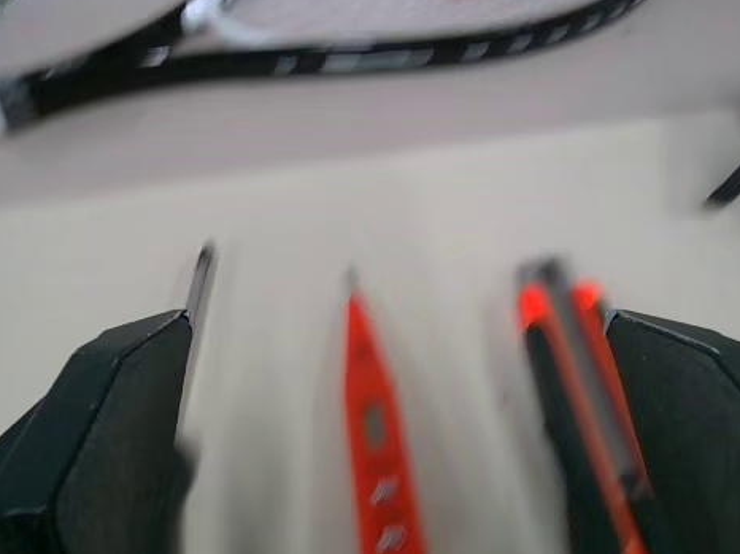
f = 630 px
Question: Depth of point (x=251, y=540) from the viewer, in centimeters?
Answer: 17

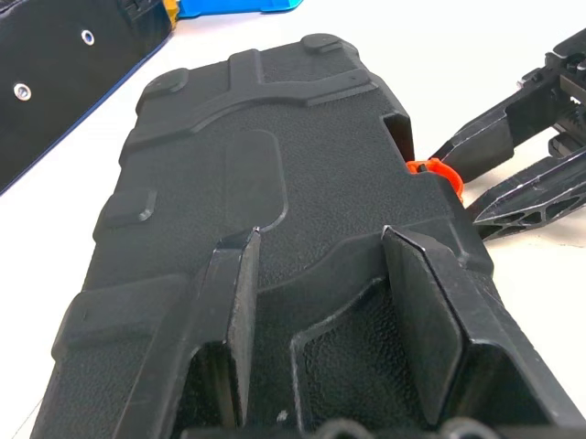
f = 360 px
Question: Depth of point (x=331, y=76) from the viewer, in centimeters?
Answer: 18

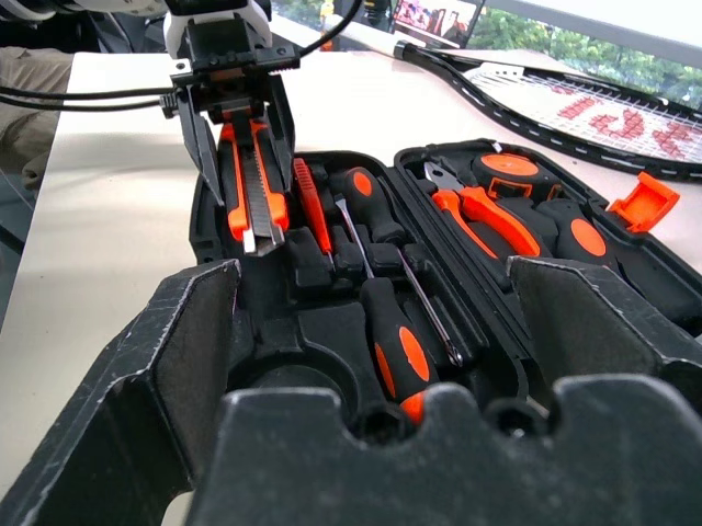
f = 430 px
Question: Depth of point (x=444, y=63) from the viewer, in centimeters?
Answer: 66

